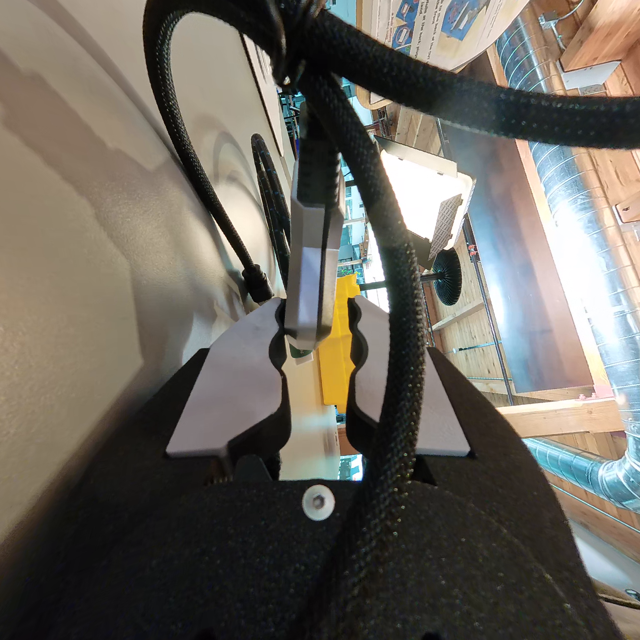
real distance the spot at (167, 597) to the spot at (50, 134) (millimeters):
100
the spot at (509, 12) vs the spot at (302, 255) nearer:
spot at (302, 255)
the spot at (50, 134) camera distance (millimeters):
66
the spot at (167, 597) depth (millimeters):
39
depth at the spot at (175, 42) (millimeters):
136
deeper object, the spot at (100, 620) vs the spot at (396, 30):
spot at (396, 30)
